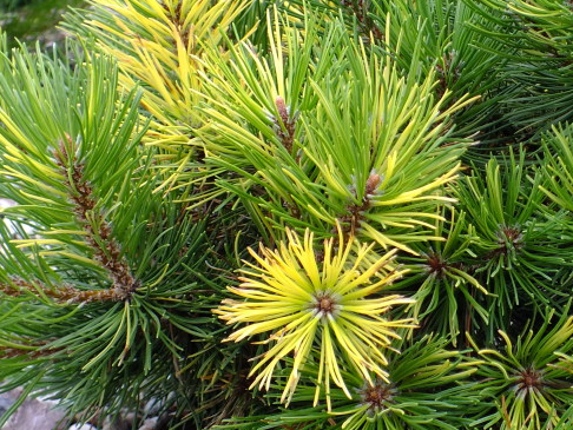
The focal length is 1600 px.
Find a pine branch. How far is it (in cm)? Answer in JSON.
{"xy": [93, 220], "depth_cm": 62.7}
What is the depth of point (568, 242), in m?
0.639
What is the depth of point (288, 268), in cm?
56.8
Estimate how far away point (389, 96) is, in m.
0.587
